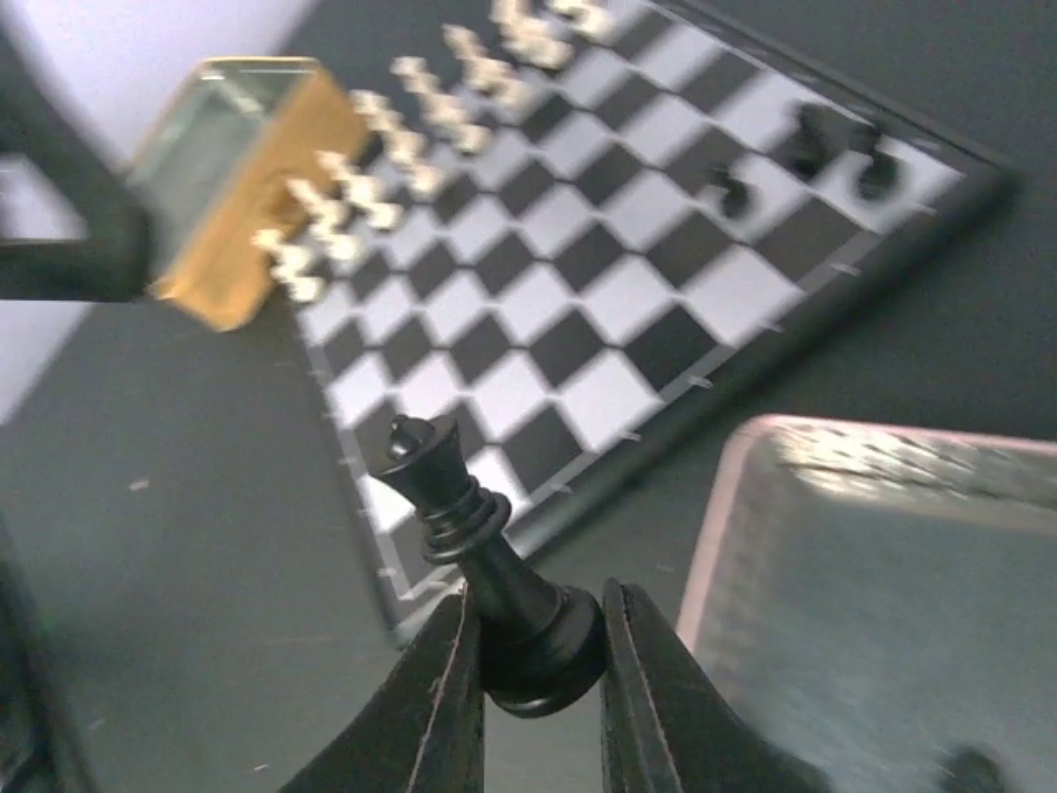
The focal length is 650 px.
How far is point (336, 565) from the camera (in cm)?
30.5
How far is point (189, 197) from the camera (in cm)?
54.0
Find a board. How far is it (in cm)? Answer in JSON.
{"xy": [573, 301], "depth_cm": 27.8}
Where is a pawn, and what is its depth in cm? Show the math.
Position in the image: (879, 177)
Endpoints: (867, 120), (881, 198)
Span in the image = sqrt((881 - 867)**2 + (198 - 120)**2) = 79 px
Physical span ~ 2.8 cm
Distance = focal length * physical span / span in the image = 650 * 2.8 / 79 = 23.0 cm
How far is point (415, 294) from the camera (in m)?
0.331
